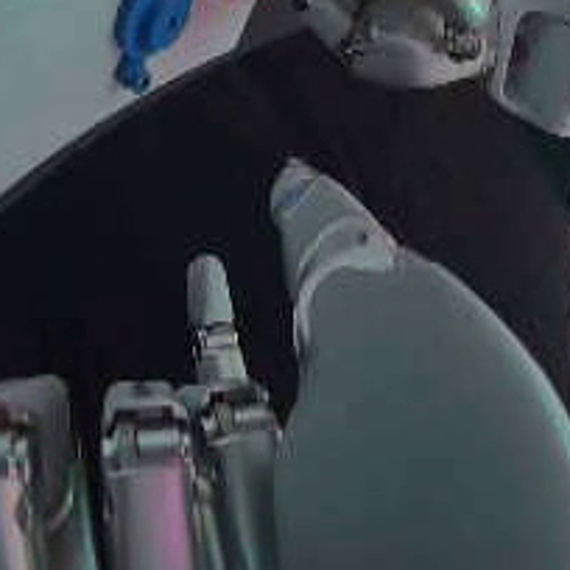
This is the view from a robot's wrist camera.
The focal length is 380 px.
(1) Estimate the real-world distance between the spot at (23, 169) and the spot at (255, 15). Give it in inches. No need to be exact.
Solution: Approx. 10 in
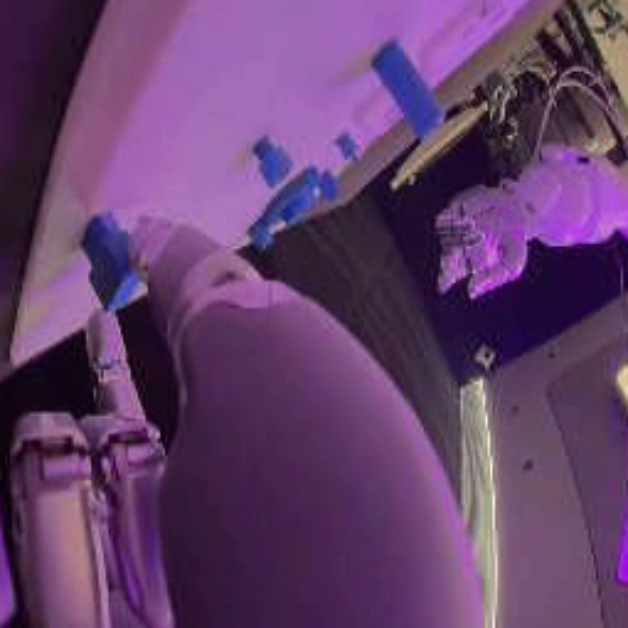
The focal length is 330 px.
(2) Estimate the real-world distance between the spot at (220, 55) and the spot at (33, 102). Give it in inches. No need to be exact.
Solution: Approx. 2 in
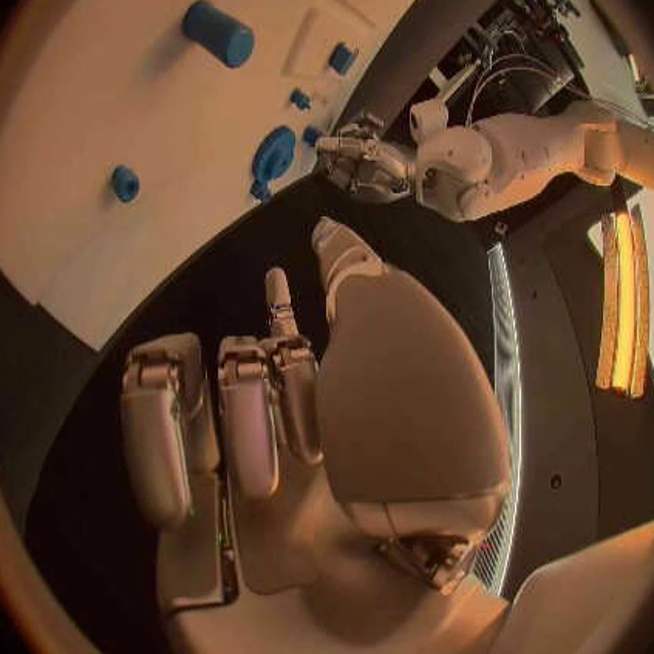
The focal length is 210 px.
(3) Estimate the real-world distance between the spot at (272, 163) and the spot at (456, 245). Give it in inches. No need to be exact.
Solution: Approx. 72 in
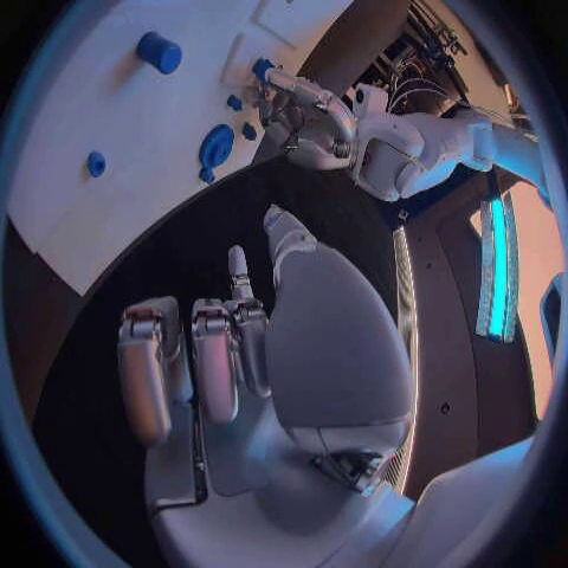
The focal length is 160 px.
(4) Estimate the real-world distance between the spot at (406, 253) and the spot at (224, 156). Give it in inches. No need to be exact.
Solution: Approx. 90 in
